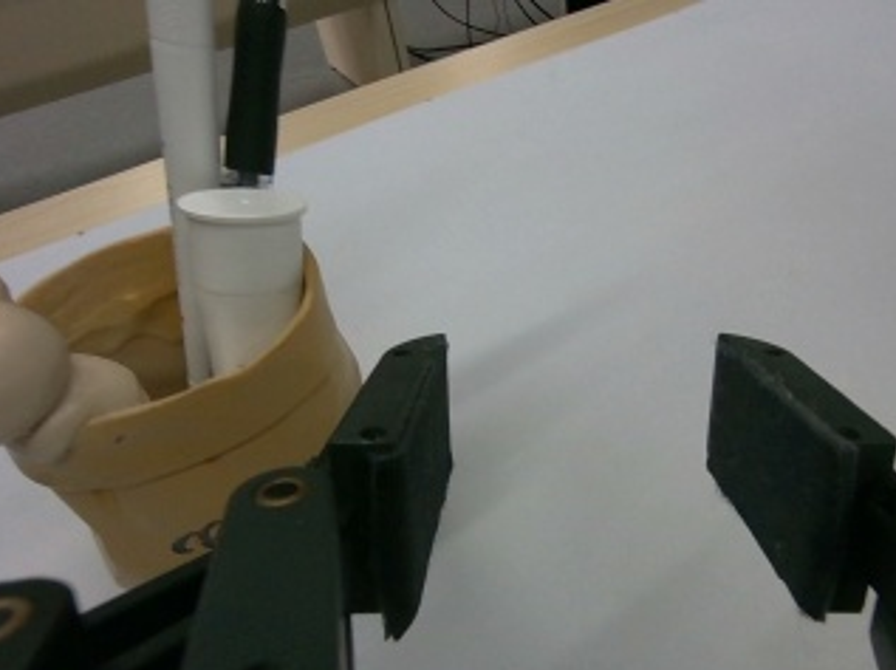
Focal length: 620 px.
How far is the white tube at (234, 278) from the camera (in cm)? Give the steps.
True size ≈ 2.2 cm
Opposite edges: (197, 286), (300, 266)
Apparent size = √((300 - 197)² + (286 - 266)²) = 105 px
Depth = focal length · true size / apparent size = 620 · 2.2 / 105 = 13.0 cm
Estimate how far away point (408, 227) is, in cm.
28.9
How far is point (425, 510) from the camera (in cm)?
8.0
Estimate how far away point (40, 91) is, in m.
1.272
